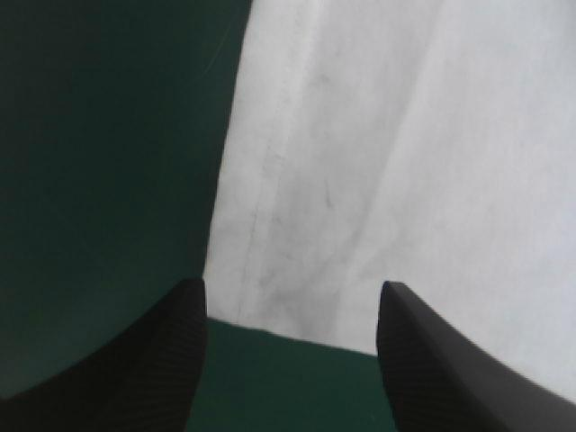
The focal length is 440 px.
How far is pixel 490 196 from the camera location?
0.448 feet

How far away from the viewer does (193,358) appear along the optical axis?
109mm

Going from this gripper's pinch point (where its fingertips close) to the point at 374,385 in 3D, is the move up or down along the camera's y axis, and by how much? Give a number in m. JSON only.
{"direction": "down", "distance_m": 0.037}

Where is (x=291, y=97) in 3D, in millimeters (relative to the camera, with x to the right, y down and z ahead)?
(1, -30, 137)

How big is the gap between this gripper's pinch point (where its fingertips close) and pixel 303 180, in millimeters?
43

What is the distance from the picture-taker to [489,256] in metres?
0.14

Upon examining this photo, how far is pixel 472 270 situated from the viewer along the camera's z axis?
144 millimetres

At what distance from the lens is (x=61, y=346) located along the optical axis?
172 mm

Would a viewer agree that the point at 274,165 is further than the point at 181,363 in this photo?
Yes

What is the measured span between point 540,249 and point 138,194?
0.13 meters

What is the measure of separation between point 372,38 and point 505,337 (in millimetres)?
106

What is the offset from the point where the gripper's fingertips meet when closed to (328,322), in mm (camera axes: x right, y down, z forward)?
(13, 13, 36)

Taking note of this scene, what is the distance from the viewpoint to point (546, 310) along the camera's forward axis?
0.473 feet

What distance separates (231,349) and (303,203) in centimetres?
6.6

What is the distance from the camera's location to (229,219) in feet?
0.50

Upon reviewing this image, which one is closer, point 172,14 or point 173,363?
point 173,363

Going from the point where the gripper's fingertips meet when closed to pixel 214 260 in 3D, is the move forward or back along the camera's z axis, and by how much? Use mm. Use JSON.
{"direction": "forward", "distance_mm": 35}

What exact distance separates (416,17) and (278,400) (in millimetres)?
142

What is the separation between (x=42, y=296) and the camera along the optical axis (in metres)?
0.17

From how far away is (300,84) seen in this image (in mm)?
135

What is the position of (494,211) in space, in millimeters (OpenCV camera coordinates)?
(64, 5, 138)

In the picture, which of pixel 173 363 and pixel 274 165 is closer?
pixel 173 363

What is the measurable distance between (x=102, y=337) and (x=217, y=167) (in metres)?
0.08

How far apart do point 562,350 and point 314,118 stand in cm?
11.2

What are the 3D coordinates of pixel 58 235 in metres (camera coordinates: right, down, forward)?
(-0.081, 0.014, 0.160)
